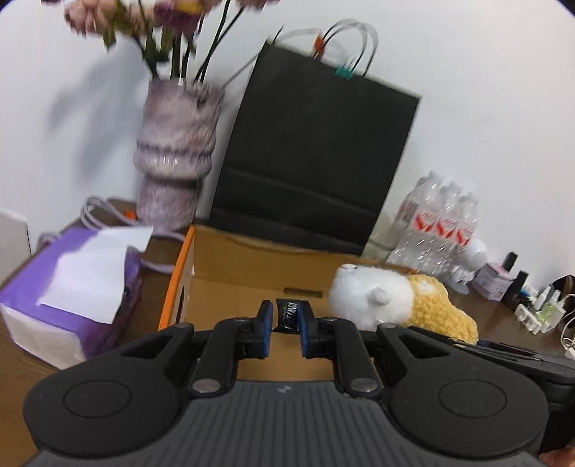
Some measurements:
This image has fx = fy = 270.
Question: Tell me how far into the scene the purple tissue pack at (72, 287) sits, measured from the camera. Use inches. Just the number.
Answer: 6.2

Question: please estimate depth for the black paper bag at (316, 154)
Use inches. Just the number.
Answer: 14.8

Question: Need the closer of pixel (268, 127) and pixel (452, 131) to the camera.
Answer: pixel (268, 127)

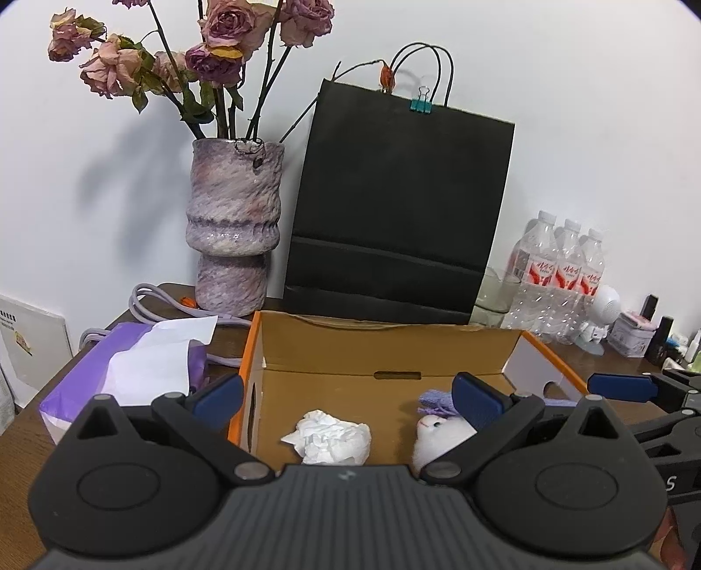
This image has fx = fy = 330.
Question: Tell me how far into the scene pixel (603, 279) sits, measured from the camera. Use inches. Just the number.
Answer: 21.2

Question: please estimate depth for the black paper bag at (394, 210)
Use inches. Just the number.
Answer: 15.3

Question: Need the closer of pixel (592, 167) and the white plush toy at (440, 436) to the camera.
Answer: white plush toy at (440, 436)

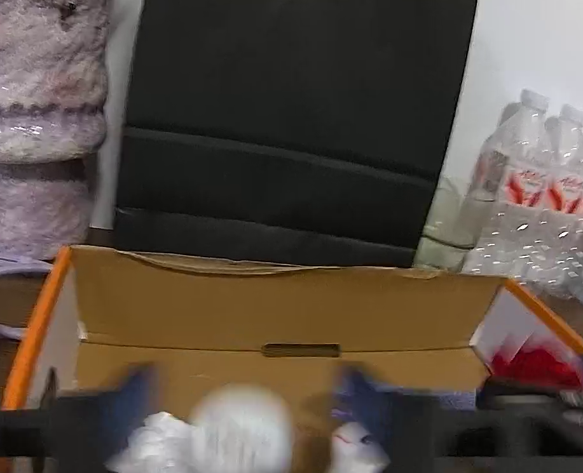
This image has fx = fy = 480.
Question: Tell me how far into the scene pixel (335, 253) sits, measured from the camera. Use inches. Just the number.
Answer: 15.6

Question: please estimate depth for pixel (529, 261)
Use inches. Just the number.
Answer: 20.1

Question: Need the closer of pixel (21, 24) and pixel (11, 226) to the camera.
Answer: pixel (21, 24)

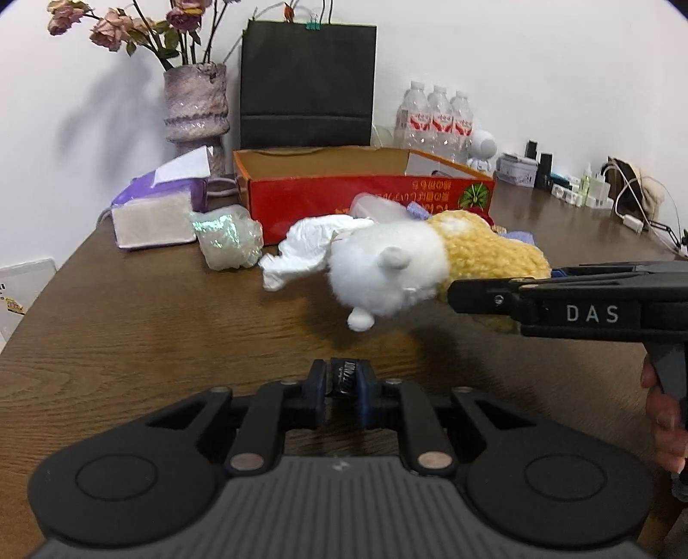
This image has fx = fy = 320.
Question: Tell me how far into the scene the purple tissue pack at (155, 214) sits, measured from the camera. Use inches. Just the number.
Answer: 11.8

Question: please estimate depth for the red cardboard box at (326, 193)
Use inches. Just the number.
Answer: 12.6

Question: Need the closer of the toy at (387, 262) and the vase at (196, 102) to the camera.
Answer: toy

